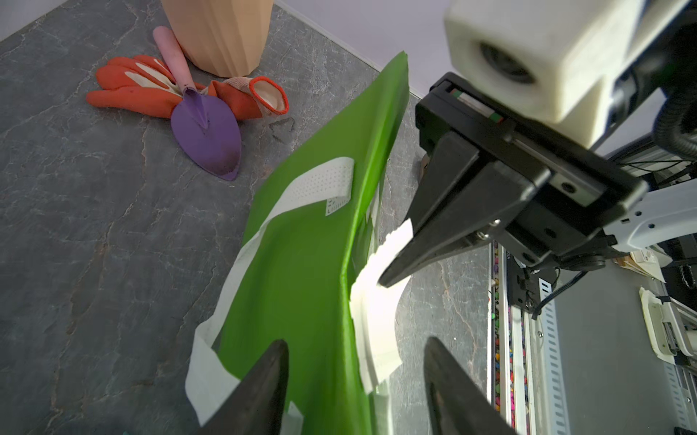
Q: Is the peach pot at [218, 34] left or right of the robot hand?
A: Left!
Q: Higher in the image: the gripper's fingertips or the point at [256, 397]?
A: The gripper's fingertips are higher in the image.
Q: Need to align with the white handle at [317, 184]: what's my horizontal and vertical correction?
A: Shift 1.9 cm left and 4.0 cm up.
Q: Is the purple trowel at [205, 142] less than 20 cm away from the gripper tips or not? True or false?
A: False
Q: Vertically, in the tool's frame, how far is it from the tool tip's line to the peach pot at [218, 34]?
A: Just 13.5 cm up.
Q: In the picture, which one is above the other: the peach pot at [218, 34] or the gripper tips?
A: The peach pot at [218, 34] appears above the gripper tips in the picture.
